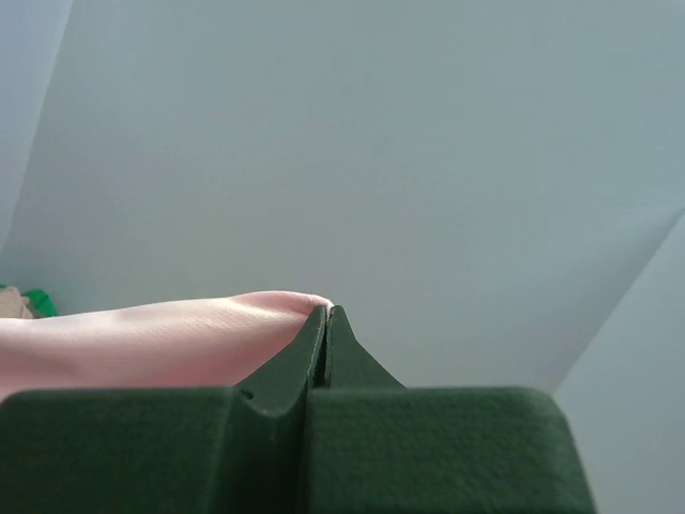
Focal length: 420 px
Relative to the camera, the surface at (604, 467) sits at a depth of 77.2 centimeters.
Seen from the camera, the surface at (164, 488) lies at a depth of 2.9 centimeters.
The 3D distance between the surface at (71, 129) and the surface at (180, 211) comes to 30.9 centimeters.
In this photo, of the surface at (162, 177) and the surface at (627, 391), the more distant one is the surface at (162, 177).
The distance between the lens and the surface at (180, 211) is 86.7 centimeters.
